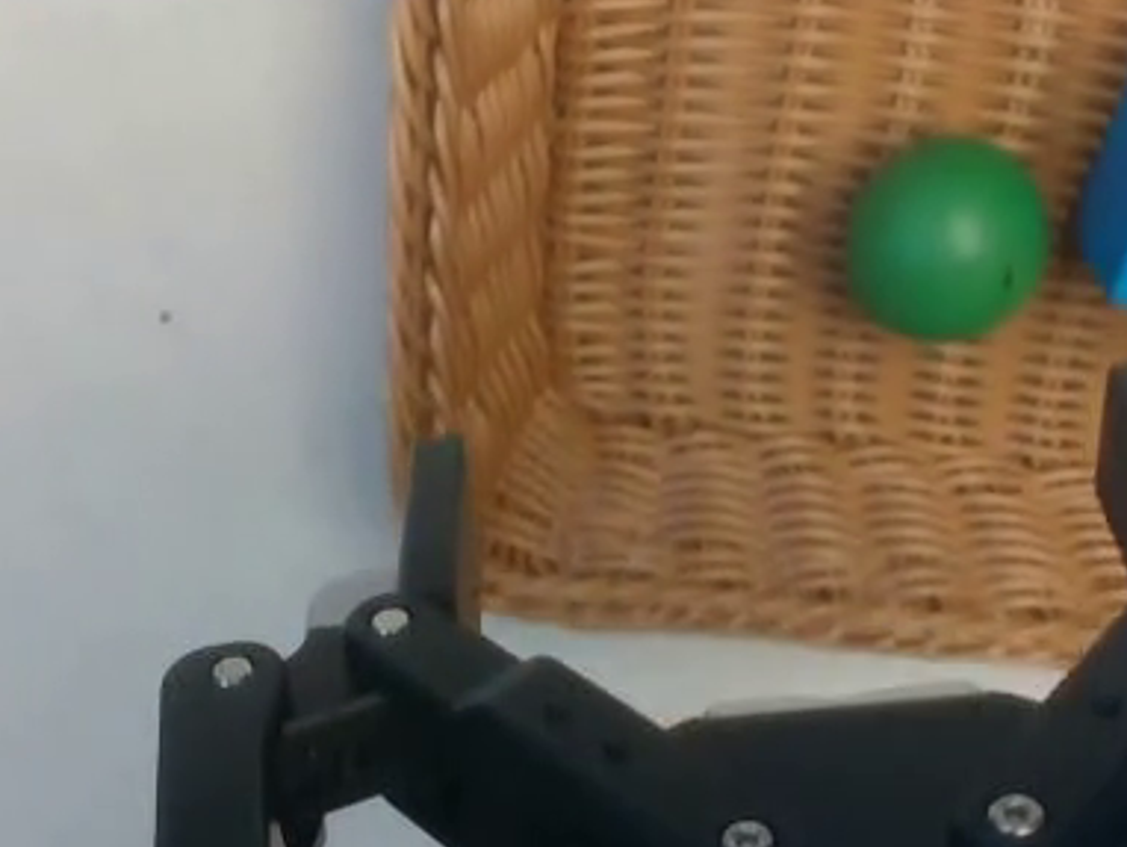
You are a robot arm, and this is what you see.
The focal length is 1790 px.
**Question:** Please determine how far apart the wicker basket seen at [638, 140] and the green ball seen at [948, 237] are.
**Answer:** roughly 0.075 m

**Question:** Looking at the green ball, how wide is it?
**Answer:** roughly 0.043 m

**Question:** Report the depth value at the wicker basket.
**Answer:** roughly 0.408 m

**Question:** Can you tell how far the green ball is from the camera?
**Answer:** roughly 0.383 m

